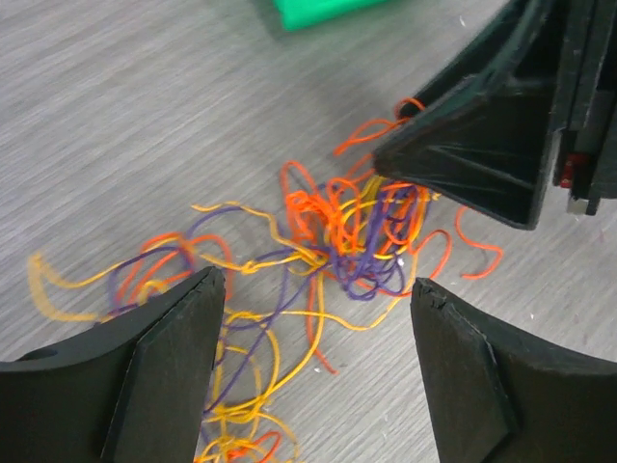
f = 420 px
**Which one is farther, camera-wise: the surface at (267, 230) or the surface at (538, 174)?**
surface at (267, 230)

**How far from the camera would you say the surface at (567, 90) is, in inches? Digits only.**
4.8

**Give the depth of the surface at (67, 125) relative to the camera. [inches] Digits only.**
9.2

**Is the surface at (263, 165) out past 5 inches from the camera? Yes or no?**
Yes.

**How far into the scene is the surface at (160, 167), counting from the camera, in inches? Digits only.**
9.4

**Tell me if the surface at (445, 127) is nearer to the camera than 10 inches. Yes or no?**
Yes.

